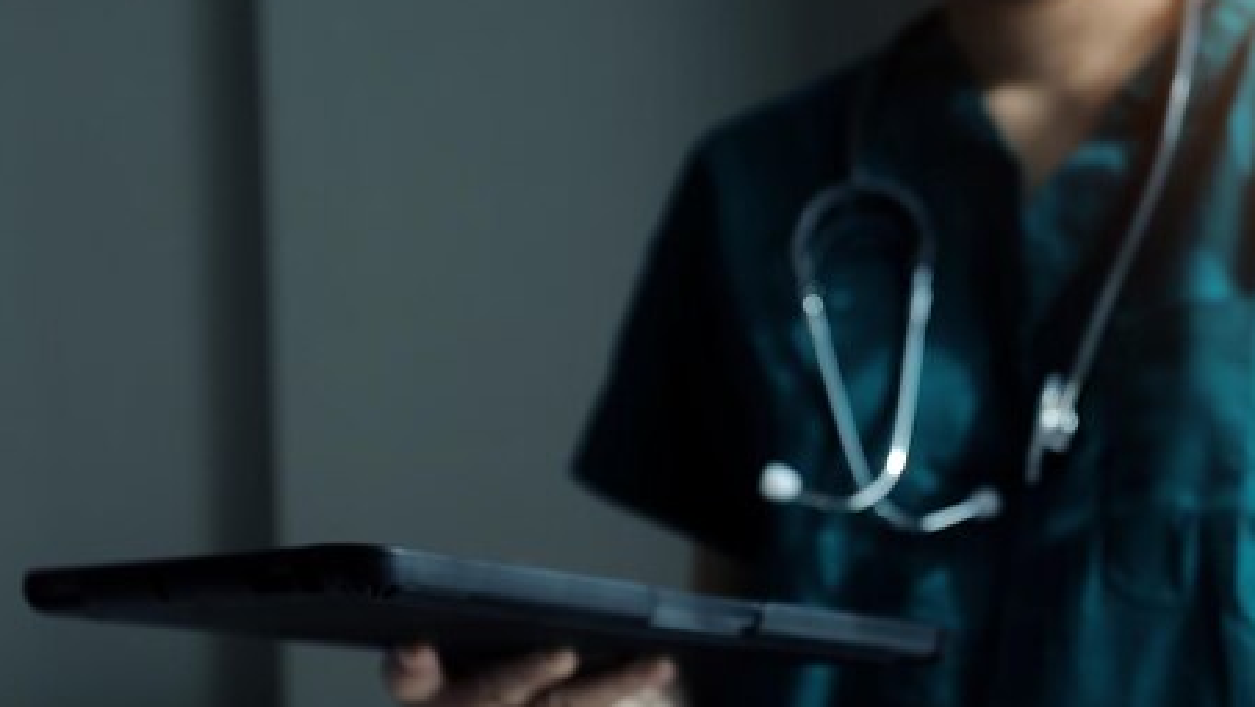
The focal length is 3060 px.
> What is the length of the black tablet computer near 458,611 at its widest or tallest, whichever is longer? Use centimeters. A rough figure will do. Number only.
27
